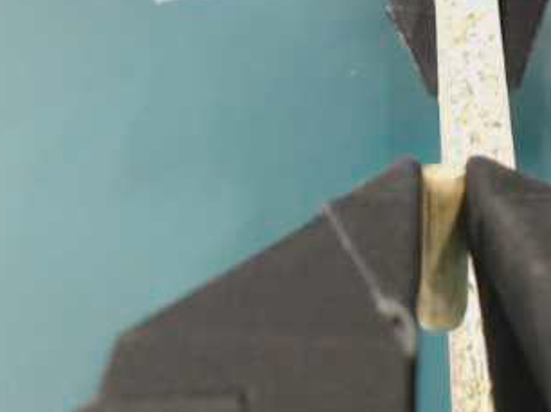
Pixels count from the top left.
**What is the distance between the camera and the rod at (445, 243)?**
6.1 inches

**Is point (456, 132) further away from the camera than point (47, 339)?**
nope

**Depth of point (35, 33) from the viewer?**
16.8 inches

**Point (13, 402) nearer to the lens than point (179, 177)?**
yep

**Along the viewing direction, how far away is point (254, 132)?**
13.9 inches

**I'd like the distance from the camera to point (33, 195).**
14.0 inches

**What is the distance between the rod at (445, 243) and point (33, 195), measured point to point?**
8.7 inches

